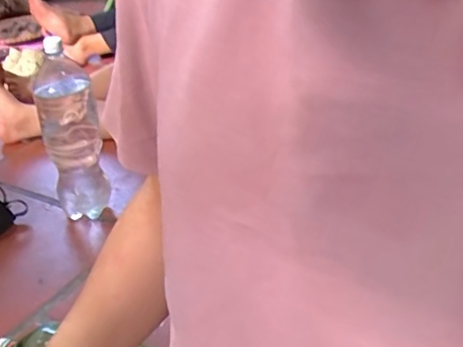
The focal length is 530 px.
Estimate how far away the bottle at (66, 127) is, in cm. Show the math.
Edges: (49, 36), (91, 219)
Actual size ≈ 35.4 cm
Apparent size = sqrt((91 - 49)^2 + (219 - 36)^2) = 188 px
Distance = focal length * actual size / apparent size = 530 * 35.4 / 188 = 99.8 cm
